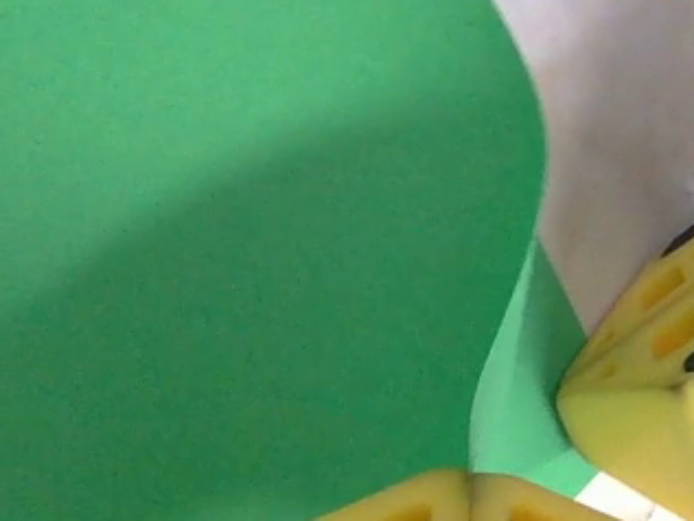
- Distance between the spot at (x=134, y=9) and the spot at (x=484, y=438) please
[A] 9.0 cm
[B] 17.7 cm
- A
- Measure the spot at (x=382, y=338) to the spot at (x=73, y=471), straight line.
[A] 2.5 cm
[B] 4.9 cm
- B
- Length of the straight line joining the spot at (x=314, y=320) and the spot at (x=548, y=502)?
[A] 2.9 cm
[B] 6.1 cm
- B
- In this picture, how far from the camera is the spot at (x=314, y=320)?
[A] 13.7 cm
[B] 22.6 cm
- A
- The spot at (x=73, y=471) or the spot at (x=484, y=438): which one is farther away from the camera?
[A] the spot at (x=484, y=438)
[B] the spot at (x=73, y=471)
- A
- Please compare the spot at (x=548, y=502) and the spot at (x=134, y=9) and say which is nearer to the camera.
[A] the spot at (x=134, y=9)
[B] the spot at (x=548, y=502)
- B
- For this image, determine the depth of the spot at (x=390, y=217).
[A] 14.4 cm
[B] 1.6 cm
[C] 7.0 cm
[D] 3.4 cm
- A
- What's the camera depth reading for the spot at (x=382, y=338)?
[A] 22.5 cm
[B] 14.2 cm
- B
